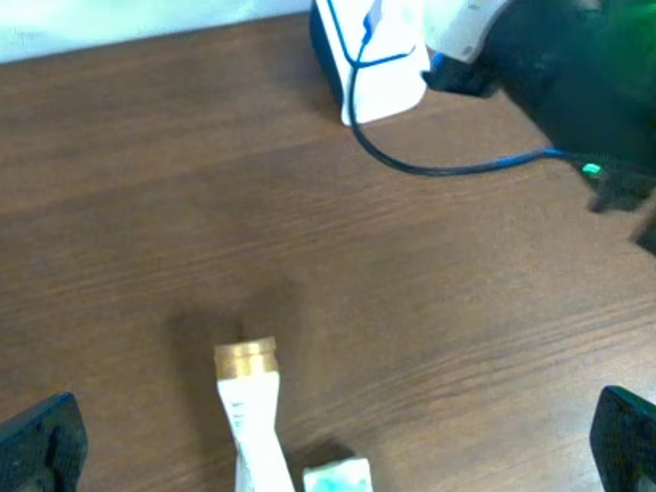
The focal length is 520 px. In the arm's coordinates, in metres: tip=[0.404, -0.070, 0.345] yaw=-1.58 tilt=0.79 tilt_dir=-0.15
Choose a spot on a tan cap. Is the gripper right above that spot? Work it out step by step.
Tan cap: at (247, 360)
Going straight down, the gripper lands at: (280, 413)
Gap right in the picture ≈ -0.028 m
Gap up in the picture ≈ 0.038 m
Picture right, in the arm's axes = (cos(yaw), sin(yaw)) = (cos(-1.58), sin(-1.58)) = (-0.009, -1.000)
Picture up, in the arm's axes = (-sin(yaw), cos(yaw)) = (1.000, -0.009)
Move = gap right × picture right + gap up × picture up = -0.028 × (-0.009, -1.000) + 0.038 × (1.000, -0.009) = (0.038, 0.028) m
Goal = tip + move = (0.404, -0.070) + (0.038, 0.028) = (0.442, -0.042) m
Distance to move = √(0.038² + 0.028²) = 0.047 m
Lined up (within 0.02 m)? 0.047 ≥ 0.02, so no
